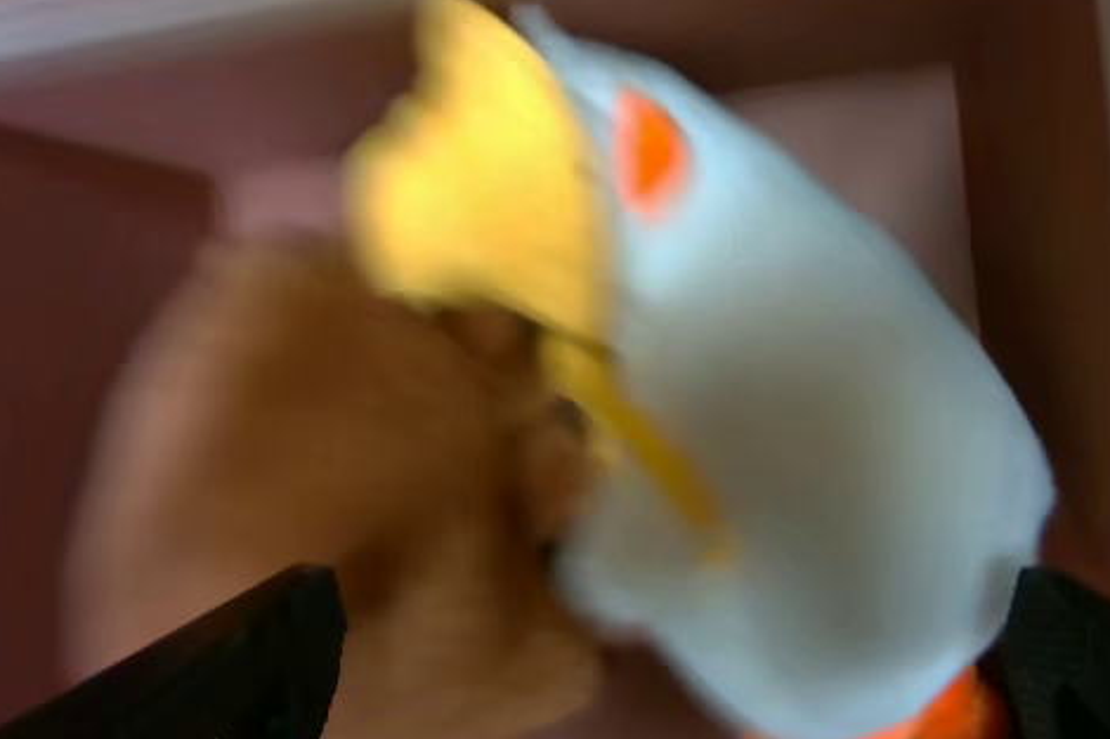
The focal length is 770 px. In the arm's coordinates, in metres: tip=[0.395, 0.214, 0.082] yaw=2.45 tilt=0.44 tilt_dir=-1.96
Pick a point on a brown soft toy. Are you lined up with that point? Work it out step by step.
Brown soft toy: pixel (341, 433)
Where the gripper would land: (683, 554)
Gap right in the image ≈ -0.053 m
Gap up in the image ≈ 0.018 m
Image right, in the arm's axes = (cos(yaw), sin(yaw)) = (cos(2.45), sin(2.45)) = (-0.770, 0.638)
Image up, in the arm's axes = (-sin(yaw), cos(yaw)) = (-0.638, -0.770)
Move = gap right × image right + gap up × image up = -0.053 × (-0.770, 0.638) + 0.018 × (-0.638, -0.770) = (0.029, -0.048) m
Goal = tip + move = (0.395, 0.214) + (0.029, -0.048) = (0.424, 0.166) m
Length of the move = √(0.029² + (-0.048)²) = 0.056 m
Lined up (within 0.02 m)? 0.056 ≥ 0.02, so no
